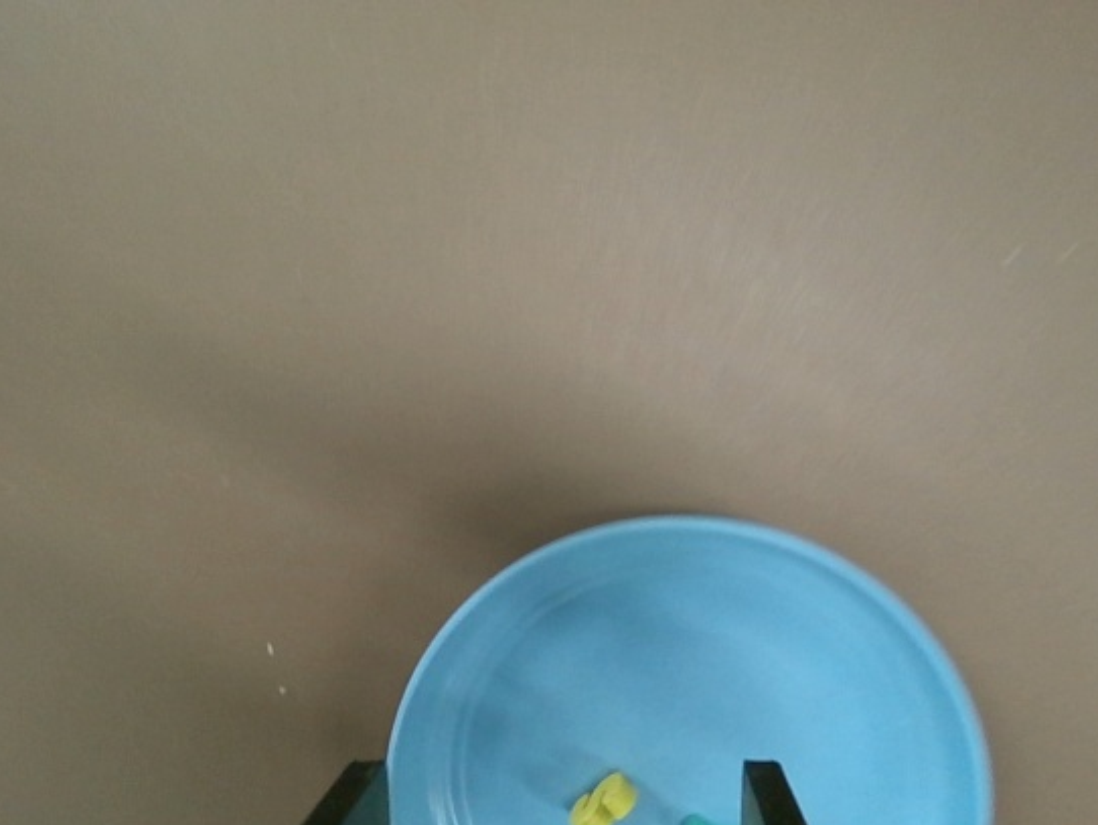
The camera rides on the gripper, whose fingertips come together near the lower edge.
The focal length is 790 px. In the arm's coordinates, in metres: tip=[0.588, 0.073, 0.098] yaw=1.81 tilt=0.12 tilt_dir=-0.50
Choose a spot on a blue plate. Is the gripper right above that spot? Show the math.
Blue plate: pixel (669, 649)
Where the gripper would land: (607, 625)
Gap right in the image ≈ 0.021 m
Gap up in the image ≈ -0.009 m
Image right, in the arm's axes = (cos(yaw), sin(yaw)) = (cos(1.81), sin(1.81)) = (-0.237, 0.972)
Image up, in the arm's axes = (-sin(yaw), cos(yaw)) = (-0.972, -0.237)
Move = gap right × image right + gap up × image up = 0.021 × (-0.237, 0.972) + (-0.009) × (-0.972, -0.237) = (0.004, 0.023) m
Goal = tip + move = (0.588, 0.073) + (0.004, 0.023) = (0.592, 0.096) m
Length of the move = √(0.004² + 0.023²) = 0.023 m
Lined up (within 0.02 m)? 0.023 ≥ 0.02, so no
